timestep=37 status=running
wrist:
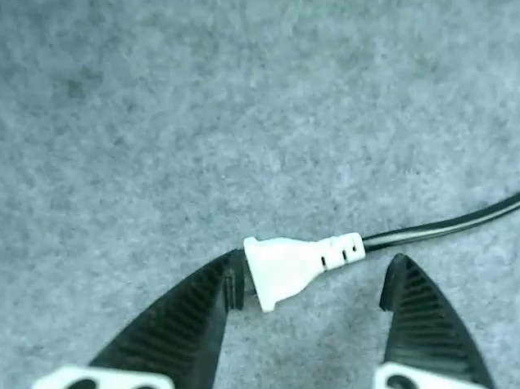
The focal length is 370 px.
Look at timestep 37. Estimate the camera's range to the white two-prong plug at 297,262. around 12.7cm
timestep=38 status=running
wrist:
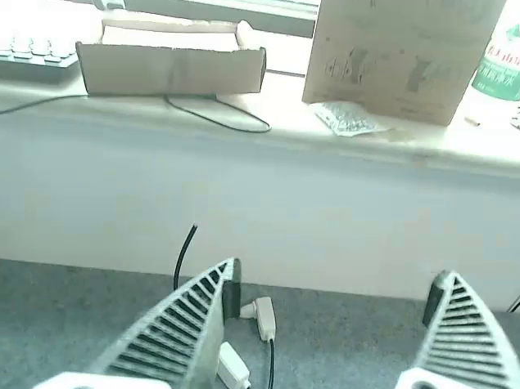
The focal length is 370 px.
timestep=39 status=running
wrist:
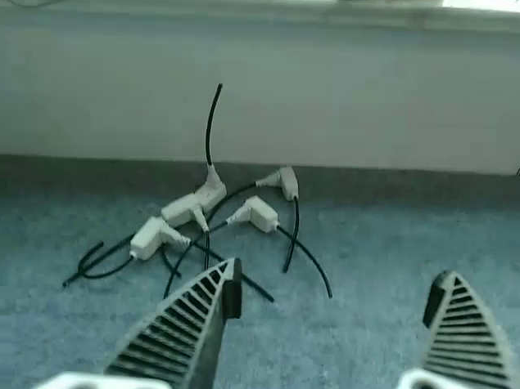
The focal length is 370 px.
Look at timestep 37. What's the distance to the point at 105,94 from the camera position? around 12.2cm
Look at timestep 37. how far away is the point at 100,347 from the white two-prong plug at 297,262 around 8.0cm
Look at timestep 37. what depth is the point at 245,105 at around 12.3cm
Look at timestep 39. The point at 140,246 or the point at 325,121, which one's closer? the point at 140,246
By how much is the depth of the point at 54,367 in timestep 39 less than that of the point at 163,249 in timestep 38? 17.7cm
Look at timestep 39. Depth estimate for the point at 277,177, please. around 54.5cm
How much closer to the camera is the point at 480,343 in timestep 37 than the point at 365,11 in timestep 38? 22.7cm
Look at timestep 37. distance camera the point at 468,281 around 13.3cm
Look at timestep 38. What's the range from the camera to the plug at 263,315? around 47.2cm
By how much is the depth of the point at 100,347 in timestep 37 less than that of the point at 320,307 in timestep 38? 38.9cm
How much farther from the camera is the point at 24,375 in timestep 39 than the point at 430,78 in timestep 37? 21.4cm
